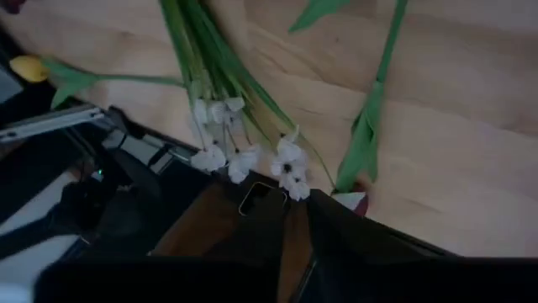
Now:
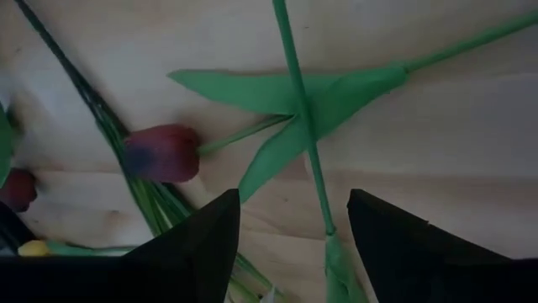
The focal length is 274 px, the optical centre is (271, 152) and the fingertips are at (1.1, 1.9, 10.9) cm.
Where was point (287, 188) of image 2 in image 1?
[345, 27]
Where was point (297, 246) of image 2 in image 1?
[331, 95]
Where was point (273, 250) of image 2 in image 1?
[304, 96]
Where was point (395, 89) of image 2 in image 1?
out of view
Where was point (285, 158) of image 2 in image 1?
out of view
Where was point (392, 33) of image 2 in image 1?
out of view
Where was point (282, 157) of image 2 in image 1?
out of view
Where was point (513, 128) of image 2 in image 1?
out of view
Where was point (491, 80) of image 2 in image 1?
out of view
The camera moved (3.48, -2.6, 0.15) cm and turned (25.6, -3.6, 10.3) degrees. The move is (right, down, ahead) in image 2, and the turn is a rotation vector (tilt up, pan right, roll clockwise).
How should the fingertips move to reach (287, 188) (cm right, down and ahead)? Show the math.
Same point in image 1: (345, 27)
Lens distortion: small
Corrected for the turn = (345, 27) rotated by (-25.6, 3.6, -10.3) degrees = (344, 144)
Shift in x = 344 - 287 = 57 px
Pixels from centre = 344 - 271 = 73 px
Depth = (focal length · move right - pixels from centre · move ahead) / shift = (274 · 3.48 - 73 · 0.15) / 57 = (953.52 - 10.95) / 57 = 942.57 / 57 = 16.5 cm
Right of the camera = (x - centre x) · depth / focal length = (287 - 271) · 16.5 / 274 = 1.0 cm
Down from the camera = (y - centre y) · depth / focal length = (188 - 152) · 16.5 / 274 = 2.2 cm
Offset = (right, down, depth) - fingertips = (1.0, 2.2, 16.5) - (1.1, 1.9, 10.9) = (-0.1, 0.3, 5.6) cm
Would the fingertips close on that exact spot? no
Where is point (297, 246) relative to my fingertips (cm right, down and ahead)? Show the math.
Same point in image 1: (331, 95)
Lens distortion: small
Corrected for the turn = (331, 95) rotated by (-25.6, 3.6, -10.3) degrees = (349, 207)
Shift in x = 349 - 297 = 52 px
Pixels from centre = 349 - 271 = 78 px
Depth = (focal length · move right - pixels from centre · move ahead) / shift = (274 · 3.48 - 78 · 0.15) / 52 = (953.52 - 11.7) / 52 = 941.82 / 52 = 18.1 cm
Right of the camera = (x - centre x) · depth / focal length = (297 - 271) · 18.1 / 274 = 1.7 cm
Down from the camera = (y - centre y) · depth / focal length = (246 - 152) · 18.1 / 274 = 6.2 cm
Offset = (right, down, depth) - fingertips = (1.7, 6.2, 18.1) - (1.1, 1.9, 10.9) = (0.6, 4.3, 7.2) cm
Would the fingertips close on that exact spot? no
